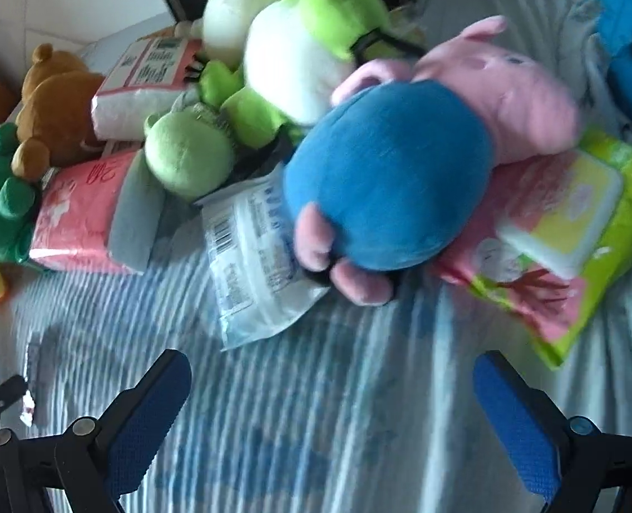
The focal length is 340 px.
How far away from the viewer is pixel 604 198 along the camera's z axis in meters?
0.148

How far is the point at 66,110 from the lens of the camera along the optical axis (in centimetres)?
22.5

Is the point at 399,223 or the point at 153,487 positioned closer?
the point at 399,223

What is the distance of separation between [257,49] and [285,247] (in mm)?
133

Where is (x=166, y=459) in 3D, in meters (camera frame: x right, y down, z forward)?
(-0.101, 0.135, 0.183)

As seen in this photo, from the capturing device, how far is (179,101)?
20.5 cm

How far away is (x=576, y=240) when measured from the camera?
0.148 m

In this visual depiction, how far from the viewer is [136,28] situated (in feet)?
1.390

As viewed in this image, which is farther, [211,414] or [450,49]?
[211,414]

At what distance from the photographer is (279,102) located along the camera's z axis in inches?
7.68

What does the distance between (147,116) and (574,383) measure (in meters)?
0.335

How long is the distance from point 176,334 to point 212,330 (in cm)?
2.9

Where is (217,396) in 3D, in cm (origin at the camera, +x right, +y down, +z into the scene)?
(-6.2, 8.7, 19.4)

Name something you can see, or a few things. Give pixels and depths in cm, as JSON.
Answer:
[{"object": "blue dress", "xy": [394, 174], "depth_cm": 13.4}, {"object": "white barcoded packet", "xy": [256, 263], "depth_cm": 19.5}, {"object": "pink-and-green wipes pack", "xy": [572, 229], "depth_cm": 15.1}]

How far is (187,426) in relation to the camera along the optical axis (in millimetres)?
190

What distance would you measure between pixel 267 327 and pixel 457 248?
11.3 centimetres

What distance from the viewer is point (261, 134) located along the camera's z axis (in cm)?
21.2

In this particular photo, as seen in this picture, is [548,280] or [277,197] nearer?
[548,280]
